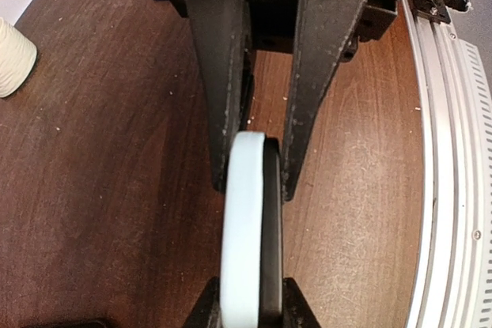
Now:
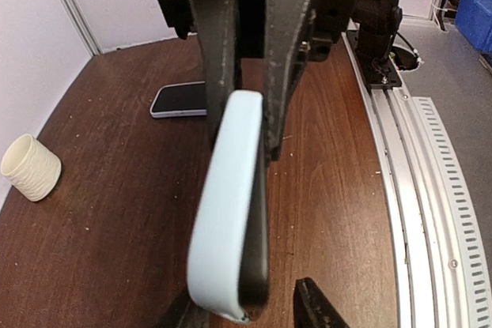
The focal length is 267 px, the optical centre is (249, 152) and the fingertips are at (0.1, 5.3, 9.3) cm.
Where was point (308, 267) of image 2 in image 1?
[328, 205]
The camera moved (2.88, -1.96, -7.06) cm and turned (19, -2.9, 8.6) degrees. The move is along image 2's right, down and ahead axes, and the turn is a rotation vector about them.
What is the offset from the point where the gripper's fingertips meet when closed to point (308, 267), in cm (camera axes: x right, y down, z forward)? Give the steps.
Match in image 1: (328, 205)
Lens distortion: large, but it has little effect on this depth
Corrected for the turn = (328, 205) rotated by (-19, 2.9, -8.6) degrees = (370, 293)
Shift in x = 370 − 308 = 62 px
Pixels from centre = 370 − 249 = 121 px
Depth = (focal length × move right − pixels from centre × move ahead) / shift = (267 × 2.88 − 121 × (-7.06)) / 62 = (768.96 − (-854.26)) / 62 = 1623.22 / 62 = 26.2 cm
Right of the camera ≈ 6.3 cm
Down from the camera ≈ 12.2 cm
Offset = (right, down, depth) − fingertips = (6.3, 12.2, 26.2) − (0.1, 5.3, 9.3) = (6.2, 6.9, 16.9) cm
Is that point where the fingertips would close? no
